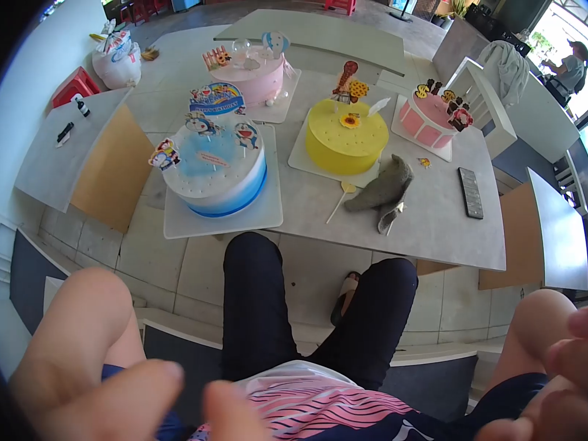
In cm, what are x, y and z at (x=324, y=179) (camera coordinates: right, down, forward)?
(6.6, -9.0, 49.2)

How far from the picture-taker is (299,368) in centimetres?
37.1

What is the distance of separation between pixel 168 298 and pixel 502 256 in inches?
49.38

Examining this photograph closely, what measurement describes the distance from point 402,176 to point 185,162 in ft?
1.453

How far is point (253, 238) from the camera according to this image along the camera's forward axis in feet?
1.496

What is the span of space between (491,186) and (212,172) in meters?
0.794

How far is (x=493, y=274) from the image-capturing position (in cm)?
92.4

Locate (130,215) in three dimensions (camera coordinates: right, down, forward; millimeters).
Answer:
(-840, -33, 938)

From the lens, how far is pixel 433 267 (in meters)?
0.902

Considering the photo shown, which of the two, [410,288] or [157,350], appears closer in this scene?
[410,288]

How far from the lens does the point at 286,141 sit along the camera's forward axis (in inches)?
20.50

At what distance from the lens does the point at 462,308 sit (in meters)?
0.862

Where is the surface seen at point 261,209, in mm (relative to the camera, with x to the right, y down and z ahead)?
(-68, -23, 465)

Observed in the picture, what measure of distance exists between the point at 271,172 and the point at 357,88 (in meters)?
0.270

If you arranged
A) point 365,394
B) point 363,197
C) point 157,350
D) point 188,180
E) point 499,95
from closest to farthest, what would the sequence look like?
point 365,394
point 188,180
point 363,197
point 157,350
point 499,95

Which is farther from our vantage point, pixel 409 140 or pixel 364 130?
pixel 409 140

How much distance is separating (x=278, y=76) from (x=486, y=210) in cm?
70.3

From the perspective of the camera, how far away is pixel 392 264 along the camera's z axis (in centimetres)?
45.6

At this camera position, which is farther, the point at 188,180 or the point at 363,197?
the point at 363,197

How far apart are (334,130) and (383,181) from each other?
0.507 feet

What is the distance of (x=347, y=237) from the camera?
1.490ft

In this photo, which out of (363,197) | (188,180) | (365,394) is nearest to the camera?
(365,394)

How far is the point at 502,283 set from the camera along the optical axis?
89.7 centimetres
